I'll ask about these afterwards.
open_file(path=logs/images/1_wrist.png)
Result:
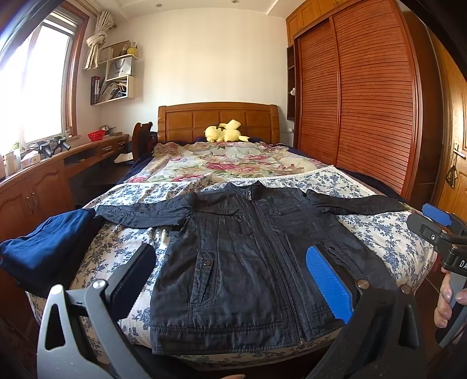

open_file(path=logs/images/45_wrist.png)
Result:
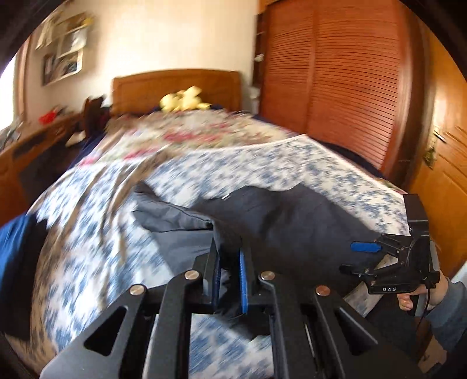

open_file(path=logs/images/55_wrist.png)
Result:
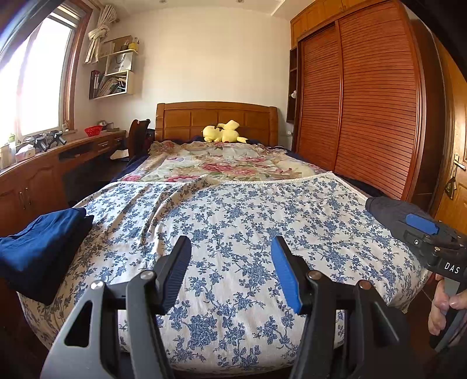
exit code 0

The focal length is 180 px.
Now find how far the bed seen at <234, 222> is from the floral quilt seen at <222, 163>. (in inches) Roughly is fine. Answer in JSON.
{"value_in": 32}
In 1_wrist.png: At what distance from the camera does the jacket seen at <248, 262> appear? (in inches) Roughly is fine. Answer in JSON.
{"value_in": 14}
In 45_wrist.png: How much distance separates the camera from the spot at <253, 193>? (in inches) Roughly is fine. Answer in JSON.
{"value_in": 16}
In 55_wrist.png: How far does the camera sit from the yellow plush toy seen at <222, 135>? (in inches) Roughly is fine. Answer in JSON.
{"value_in": 71}
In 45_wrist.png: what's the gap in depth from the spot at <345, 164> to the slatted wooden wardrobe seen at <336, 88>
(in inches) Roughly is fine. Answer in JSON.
{"value_in": 5}
